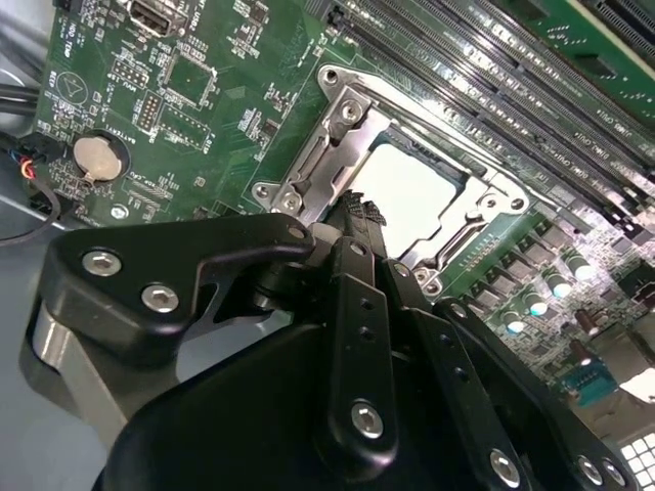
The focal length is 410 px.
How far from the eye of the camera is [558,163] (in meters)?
0.160

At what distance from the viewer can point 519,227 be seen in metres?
0.178

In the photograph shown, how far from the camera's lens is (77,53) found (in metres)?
0.152

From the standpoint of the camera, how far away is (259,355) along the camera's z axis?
7.4 cm

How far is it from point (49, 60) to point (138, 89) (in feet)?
0.113

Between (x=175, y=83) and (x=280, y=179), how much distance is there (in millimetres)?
55

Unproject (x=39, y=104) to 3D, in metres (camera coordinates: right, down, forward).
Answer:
(-0.117, -0.057, 0.164)

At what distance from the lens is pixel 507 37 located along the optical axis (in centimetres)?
13.6

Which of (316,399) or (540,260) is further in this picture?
(540,260)

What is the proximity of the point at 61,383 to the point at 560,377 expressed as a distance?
9.52 inches

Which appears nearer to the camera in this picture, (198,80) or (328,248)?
(328,248)

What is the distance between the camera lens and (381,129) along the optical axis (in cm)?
15.2

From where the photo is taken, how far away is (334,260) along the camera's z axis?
0.368 ft

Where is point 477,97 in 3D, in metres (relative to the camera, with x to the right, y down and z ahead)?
(0.056, -0.054, 0.149)

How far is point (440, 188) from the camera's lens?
0.162 m

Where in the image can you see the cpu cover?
(333, 143)

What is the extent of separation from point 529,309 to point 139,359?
0.180 m

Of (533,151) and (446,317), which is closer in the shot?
(446,317)
